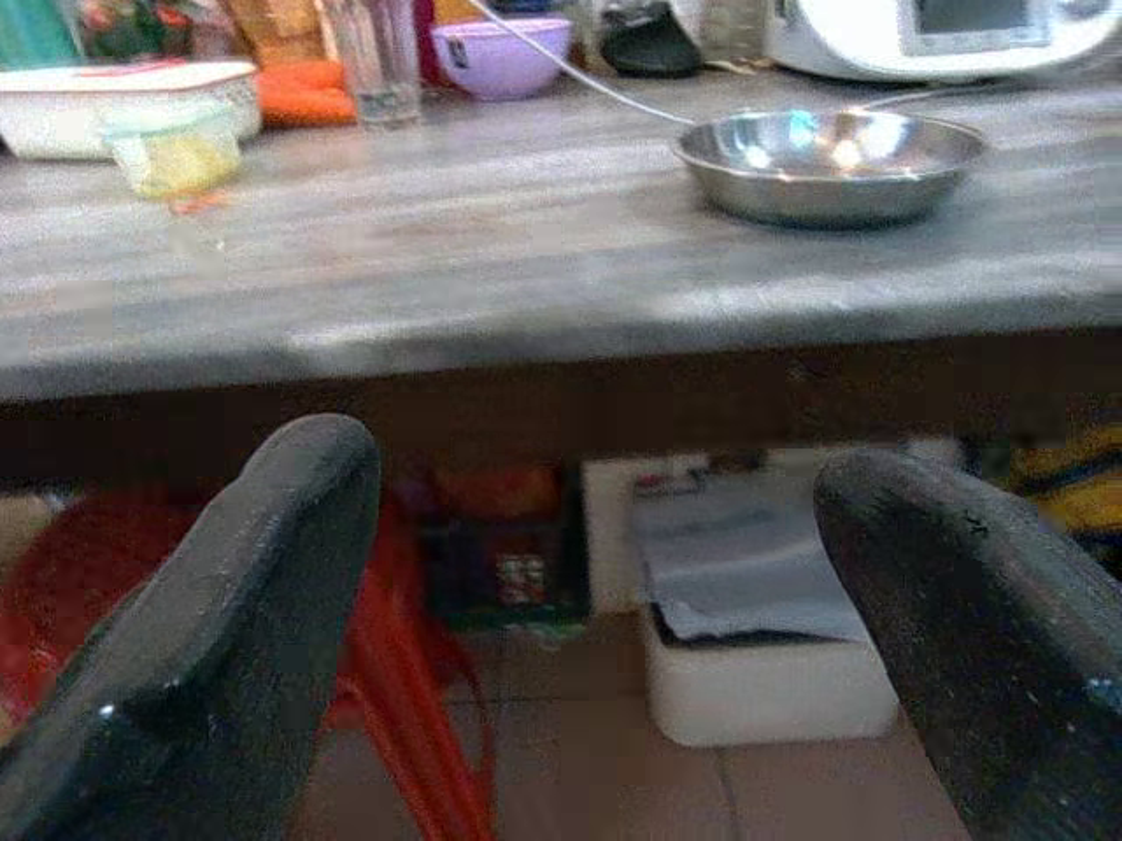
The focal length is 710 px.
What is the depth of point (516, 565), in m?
1.014
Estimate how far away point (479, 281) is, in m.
0.317
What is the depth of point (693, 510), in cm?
84.4
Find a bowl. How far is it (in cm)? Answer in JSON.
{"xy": [738, 153], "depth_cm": 38.9}
